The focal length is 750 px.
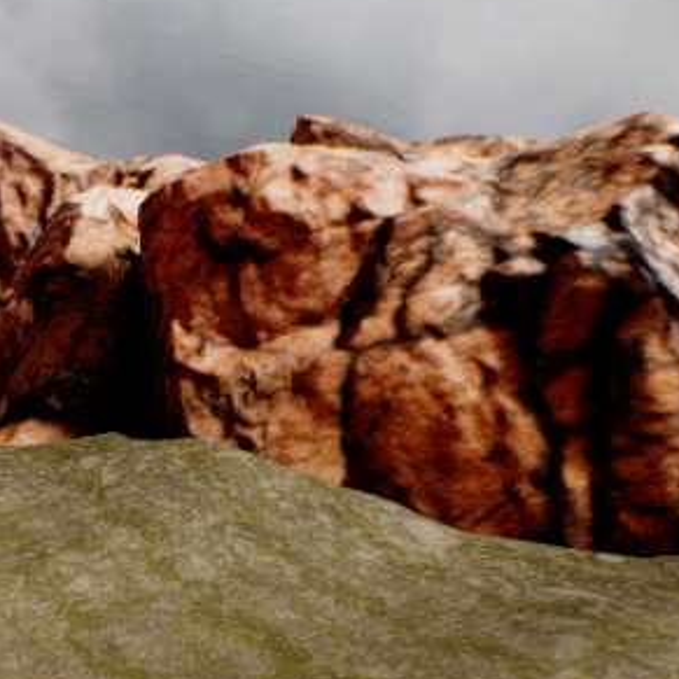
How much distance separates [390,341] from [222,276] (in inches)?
281

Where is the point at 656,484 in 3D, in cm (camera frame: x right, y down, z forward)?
(860, 425, 2268)

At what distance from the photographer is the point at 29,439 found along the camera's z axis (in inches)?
1125

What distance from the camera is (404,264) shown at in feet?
85.1

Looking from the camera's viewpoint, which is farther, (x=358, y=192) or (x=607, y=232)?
(x=358, y=192)

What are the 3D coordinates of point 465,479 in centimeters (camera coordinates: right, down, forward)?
(366, 435, 2337)

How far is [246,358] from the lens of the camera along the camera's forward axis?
25.9 metres

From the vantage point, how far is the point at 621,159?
27.8 m

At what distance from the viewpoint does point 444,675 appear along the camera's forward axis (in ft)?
44.0

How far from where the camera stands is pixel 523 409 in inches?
930

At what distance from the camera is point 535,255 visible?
25009 millimetres

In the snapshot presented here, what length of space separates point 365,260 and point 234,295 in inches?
186

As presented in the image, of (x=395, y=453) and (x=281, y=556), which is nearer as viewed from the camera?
(x=281, y=556)

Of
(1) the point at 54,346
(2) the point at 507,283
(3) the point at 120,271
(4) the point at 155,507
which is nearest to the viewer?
(4) the point at 155,507

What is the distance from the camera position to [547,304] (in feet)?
79.0

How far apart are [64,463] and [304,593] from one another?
400 inches

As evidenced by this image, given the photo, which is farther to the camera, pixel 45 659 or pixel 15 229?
pixel 15 229

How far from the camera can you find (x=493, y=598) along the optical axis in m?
18.3

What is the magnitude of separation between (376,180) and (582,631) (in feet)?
56.6

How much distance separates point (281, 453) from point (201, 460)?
102 inches

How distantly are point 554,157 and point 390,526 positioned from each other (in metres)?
14.8

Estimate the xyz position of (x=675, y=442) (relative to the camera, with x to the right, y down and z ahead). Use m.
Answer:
(8.96, 3.08, 22.73)

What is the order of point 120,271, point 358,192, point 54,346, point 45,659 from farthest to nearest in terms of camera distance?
point 120,271, point 54,346, point 358,192, point 45,659
